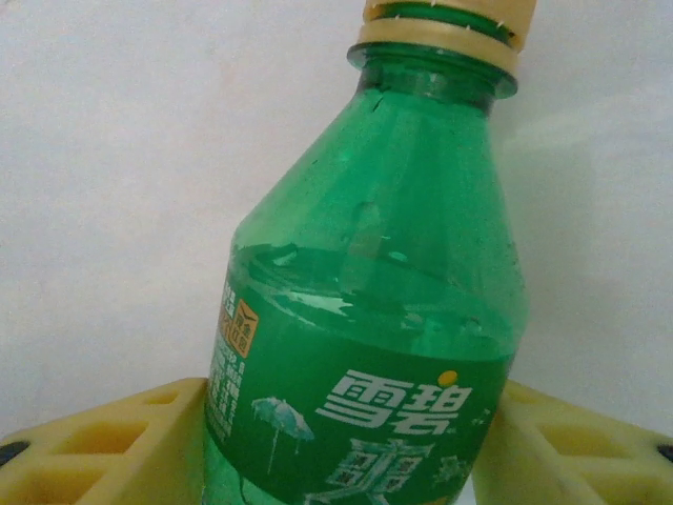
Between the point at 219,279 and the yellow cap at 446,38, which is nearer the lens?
yellow cap at 446,38
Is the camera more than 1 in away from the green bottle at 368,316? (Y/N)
Y
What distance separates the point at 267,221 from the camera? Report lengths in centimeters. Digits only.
7.3
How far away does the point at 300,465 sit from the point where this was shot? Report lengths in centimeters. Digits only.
6.7
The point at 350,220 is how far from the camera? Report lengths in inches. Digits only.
2.6
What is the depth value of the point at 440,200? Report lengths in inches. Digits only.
2.6
